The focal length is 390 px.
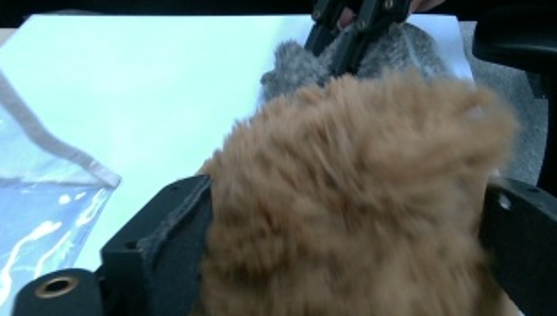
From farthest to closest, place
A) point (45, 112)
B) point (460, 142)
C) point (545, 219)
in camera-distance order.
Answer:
point (45, 112) → point (460, 142) → point (545, 219)

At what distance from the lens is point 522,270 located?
0.262 feet

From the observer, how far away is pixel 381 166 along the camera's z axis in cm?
9.4

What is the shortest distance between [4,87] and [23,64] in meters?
0.269

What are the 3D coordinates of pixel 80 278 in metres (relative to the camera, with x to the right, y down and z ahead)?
(-0.033, 0.020, 0.066)

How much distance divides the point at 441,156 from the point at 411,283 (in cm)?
3.2

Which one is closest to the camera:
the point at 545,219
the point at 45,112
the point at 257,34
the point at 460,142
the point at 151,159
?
the point at 545,219

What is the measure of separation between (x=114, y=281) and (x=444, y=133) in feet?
0.271

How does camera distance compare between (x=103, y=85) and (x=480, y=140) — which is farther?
(x=103, y=85)

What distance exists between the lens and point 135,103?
37.0 centimetres

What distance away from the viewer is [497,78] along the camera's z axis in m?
1.284

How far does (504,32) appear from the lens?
0.336 meters

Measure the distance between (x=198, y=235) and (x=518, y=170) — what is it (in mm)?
1162

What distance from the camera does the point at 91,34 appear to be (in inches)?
17.87

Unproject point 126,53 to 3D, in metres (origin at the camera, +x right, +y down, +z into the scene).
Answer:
(-0.159, -0.109, 0.423)

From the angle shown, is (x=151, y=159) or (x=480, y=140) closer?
(x=480, y=140)

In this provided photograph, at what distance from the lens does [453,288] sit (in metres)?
0.088

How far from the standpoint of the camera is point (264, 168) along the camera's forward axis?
107mm

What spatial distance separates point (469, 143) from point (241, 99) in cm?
27.9

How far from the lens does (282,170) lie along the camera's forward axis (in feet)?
0.344

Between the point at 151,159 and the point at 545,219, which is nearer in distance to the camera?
the point at 545,219

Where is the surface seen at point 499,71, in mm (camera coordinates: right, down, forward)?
(785, -309, 1305)

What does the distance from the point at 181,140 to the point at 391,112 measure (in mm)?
247
